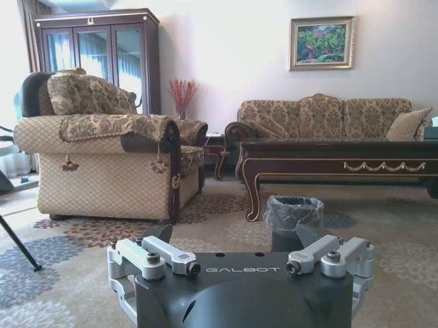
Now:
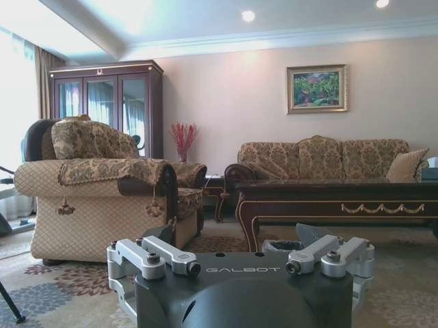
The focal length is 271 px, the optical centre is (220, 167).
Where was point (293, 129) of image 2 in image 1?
[295, 87]
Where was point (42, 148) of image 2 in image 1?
[40, 103]
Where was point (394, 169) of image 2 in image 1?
[395, 129]
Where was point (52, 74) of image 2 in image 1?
[38, 23]
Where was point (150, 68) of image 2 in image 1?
[145, 18]
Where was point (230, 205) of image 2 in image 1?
[230, 163]
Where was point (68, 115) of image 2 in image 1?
[59, 68]
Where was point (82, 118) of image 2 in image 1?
[78, 72]
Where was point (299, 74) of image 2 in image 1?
[304, 26]
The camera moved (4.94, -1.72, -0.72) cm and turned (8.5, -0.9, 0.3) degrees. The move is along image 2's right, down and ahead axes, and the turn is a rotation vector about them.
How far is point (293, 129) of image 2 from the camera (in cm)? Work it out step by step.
Match in image 1: (295, 87)
Lens distortion: small
Without the rotation = (295, 87) rotated by (-8.5, 0.9, -0.3) degrees = (297, 129)
Shift in x = 297 - 293 = 4 px, too small to triangulate
Depth by eye ~ 369.5 cm
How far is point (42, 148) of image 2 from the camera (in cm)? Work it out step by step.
Match in image 1: (40, 103)
Lens distortion: small
Without the rotation = (40, 103) rotated by (-8.5, 0.9, -0.3) degrees = (50, 146)
Shift in x = 50 - 42 = 8 px, too small to triangulate
Depth by eye ~ 169.3 cm
